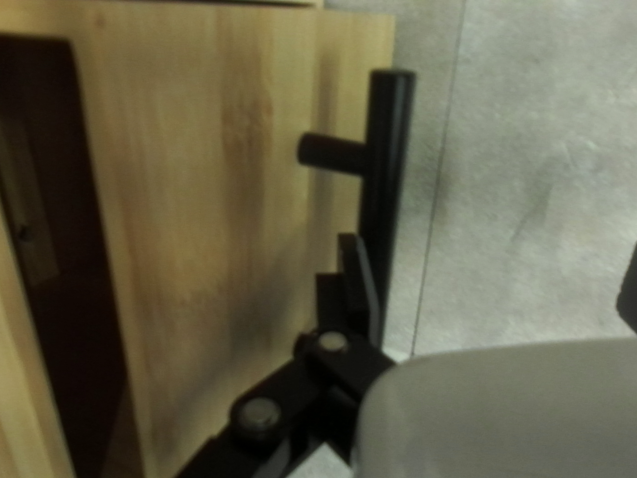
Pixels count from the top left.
front-most of the surface at 601,224, the black bar handle at 387,132 - the black bar handle at 387,132
depth of the surface at 349,316 - 113mm
less depth (the surface at 243,422 vs the surface at 603,403) - the surface at 603,403
farther from camera (the surface at 405,326 vs the surface at 600,110) - the surface at 405,326
